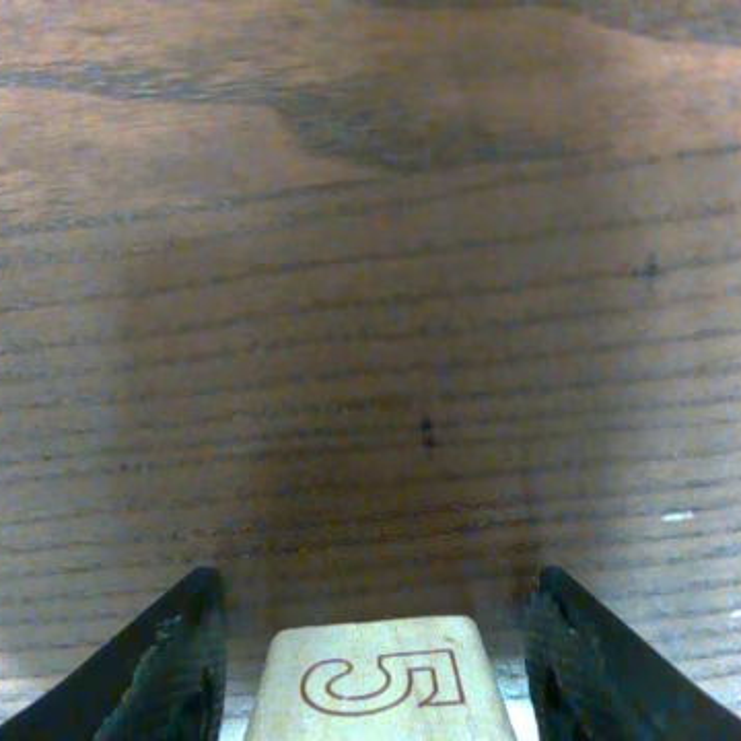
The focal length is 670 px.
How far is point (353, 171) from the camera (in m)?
0.091
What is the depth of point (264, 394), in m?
0.094
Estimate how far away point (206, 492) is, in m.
0.095
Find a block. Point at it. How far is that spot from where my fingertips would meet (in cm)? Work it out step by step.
Where the fingertips would meet: pixel (363, 607), depth: about 9.5 cm
Block: pixel (390, 680), depth: about 8.0 cm
Forward = object depth - fingertip depth = 8.0 - 9.5 = -1.5 cm
Right of the fingertips: about 0.3 cm
Down from the fingertips: about 0.4 cm
Distance = sqrt(forward^2 + right^2 + down^2) = sqrt((-1.5)^2 + 0.3^2 + 0.4^2) = 1.6 cm
